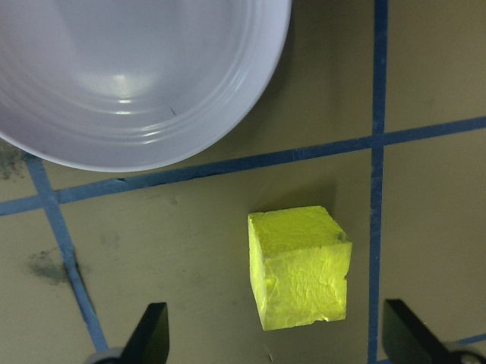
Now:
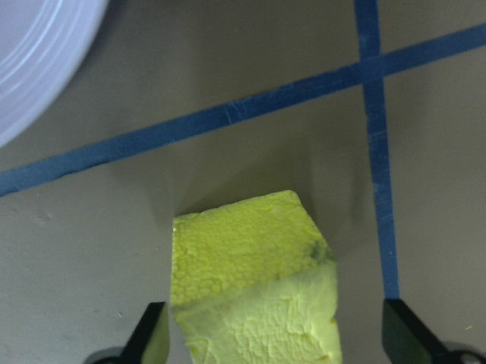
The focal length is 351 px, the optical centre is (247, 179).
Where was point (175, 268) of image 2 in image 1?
[259, 238]
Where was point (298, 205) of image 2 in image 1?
[326, 214]
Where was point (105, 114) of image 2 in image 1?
[226, 146]
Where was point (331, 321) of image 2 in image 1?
[344, 278]
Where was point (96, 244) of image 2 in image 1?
[198, 223]
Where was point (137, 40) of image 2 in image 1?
[254, 109]
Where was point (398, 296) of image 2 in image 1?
[378, 290]
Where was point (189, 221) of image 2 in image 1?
[259, 216]
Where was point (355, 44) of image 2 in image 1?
[370, 126]
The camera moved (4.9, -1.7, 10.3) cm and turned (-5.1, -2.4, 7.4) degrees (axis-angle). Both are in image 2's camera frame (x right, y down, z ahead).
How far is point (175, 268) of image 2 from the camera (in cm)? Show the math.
Same point in image 1: (259, 238)
Lens distortion: small
With the camera's turn undone = (259, 238) rotated by (5.1, 2.4, -7.4) degrees = (279, 204)
Disparity in x = 279 - 175 = 104 px
Pixels from centre = 279 - 247 = 32 px
Depth = (focal length × move right - pixels from centre × move ahead) / disparity = (351 × 4.9 - 32 × 10.3) / 104 = (1719.9 - 329.6) / 104 = 1390.3 / 104 = 13.4 cm
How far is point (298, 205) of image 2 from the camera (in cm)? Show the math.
Same point in image 1: (326, 214)
Lens distortion: small
With the camera's turn undone = (326, 214) rotated by (5.1, 2.4, -7.4) degrees = (343, 171)
Disparity in x = 343 - 298 = 45 px
Pixels from centre = 343 - 247 = 96 px
Depth = (focal length × move right - pixels from centre × move ahead) / disparity = (351 × 4.9 - 96 × 10.3) / 45 = (1719.9 - 988.8) / 45 = 731.1 / 45 = 16.2 cm
